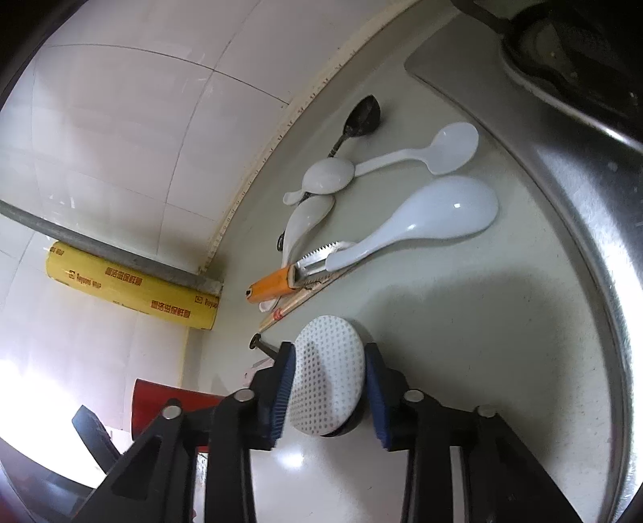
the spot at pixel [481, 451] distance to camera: 4 centimetres
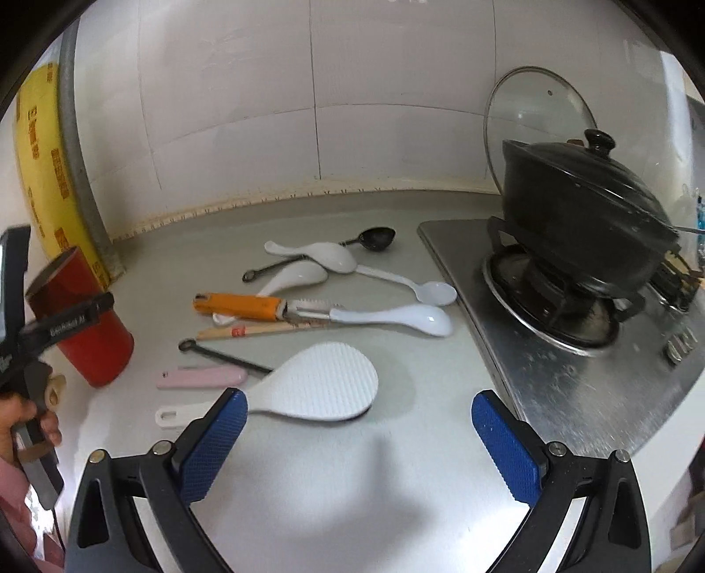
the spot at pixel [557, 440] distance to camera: 14 centimetres
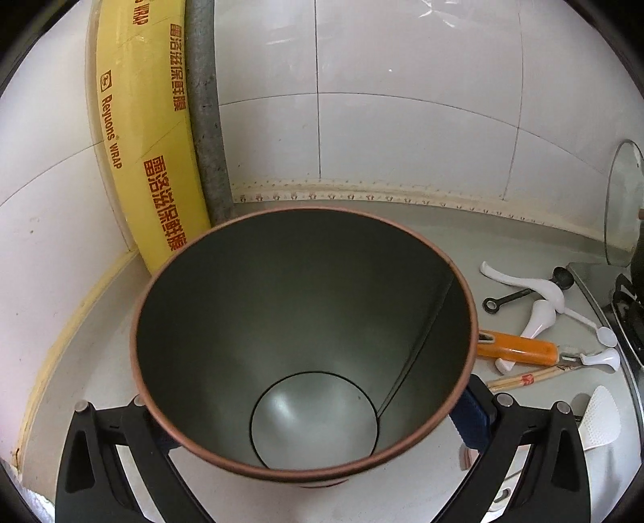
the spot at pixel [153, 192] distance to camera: 17 centimetres
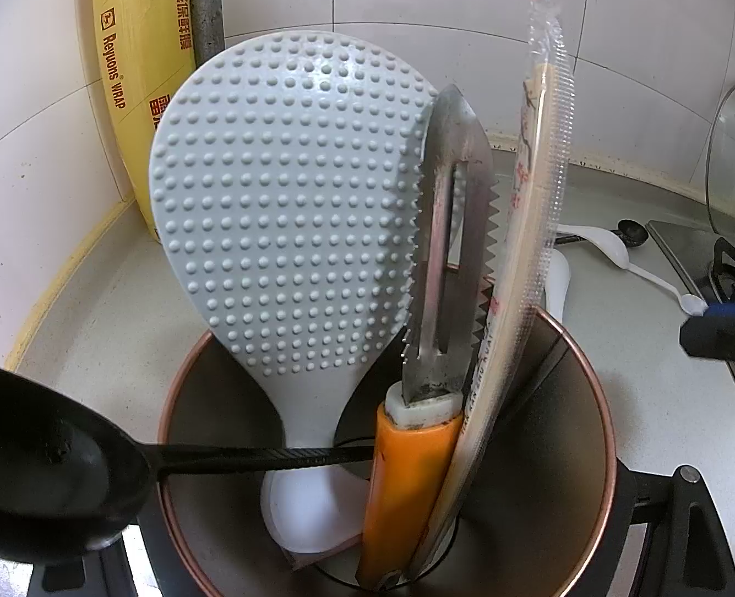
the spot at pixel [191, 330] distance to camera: 31 centimetres
